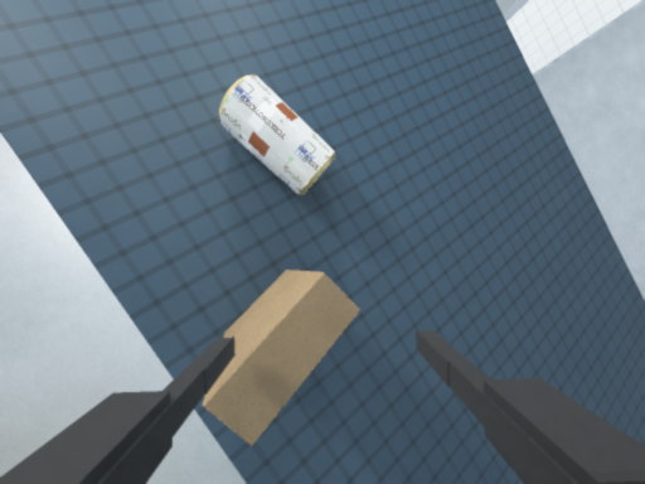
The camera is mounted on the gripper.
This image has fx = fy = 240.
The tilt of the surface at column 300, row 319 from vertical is 90 deg.
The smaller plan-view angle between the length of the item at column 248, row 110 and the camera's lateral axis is 39 deg.
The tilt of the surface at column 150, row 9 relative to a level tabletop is 0 deg.
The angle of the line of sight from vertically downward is 19 deg.
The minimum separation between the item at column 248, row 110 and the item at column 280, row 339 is 9 cm.
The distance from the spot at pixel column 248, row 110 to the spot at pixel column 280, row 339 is 22 cm.
